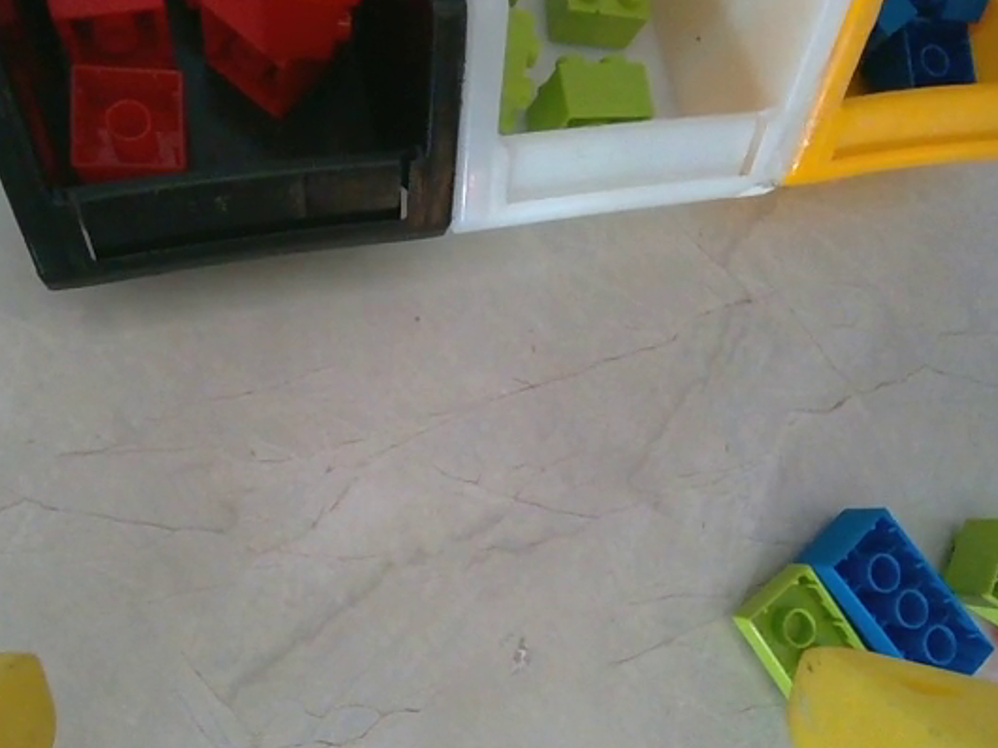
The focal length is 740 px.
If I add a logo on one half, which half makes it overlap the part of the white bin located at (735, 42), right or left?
right
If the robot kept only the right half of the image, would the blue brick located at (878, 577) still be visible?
yes
